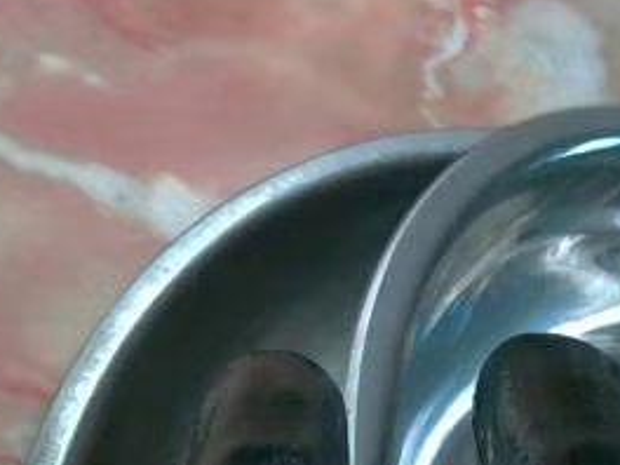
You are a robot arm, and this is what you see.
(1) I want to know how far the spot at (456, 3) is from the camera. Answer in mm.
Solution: 262 mm
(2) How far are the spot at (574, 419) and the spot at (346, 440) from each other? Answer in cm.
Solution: 2.1 cm
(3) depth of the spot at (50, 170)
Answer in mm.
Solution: 198 mm
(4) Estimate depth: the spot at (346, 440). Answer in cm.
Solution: 8.6 cm
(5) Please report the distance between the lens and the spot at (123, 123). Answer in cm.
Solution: 21.0 cm
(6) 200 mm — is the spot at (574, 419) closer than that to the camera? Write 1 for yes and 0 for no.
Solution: 1
